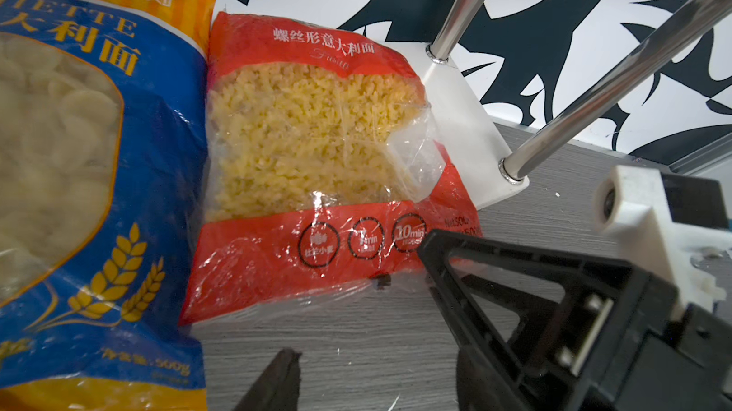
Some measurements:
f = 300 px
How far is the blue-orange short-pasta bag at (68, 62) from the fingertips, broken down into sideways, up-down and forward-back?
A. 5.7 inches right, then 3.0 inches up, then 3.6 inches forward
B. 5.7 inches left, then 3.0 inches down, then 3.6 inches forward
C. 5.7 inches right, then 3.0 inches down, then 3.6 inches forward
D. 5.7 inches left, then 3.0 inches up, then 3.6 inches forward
D. 5.7 inches left, then 3.0 inches up, then 3.6 inches forward
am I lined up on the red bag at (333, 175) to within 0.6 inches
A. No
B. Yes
A. No
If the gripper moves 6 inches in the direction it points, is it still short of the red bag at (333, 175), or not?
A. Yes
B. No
B. No
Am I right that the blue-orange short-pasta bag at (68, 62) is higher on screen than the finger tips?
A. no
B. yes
B. yes
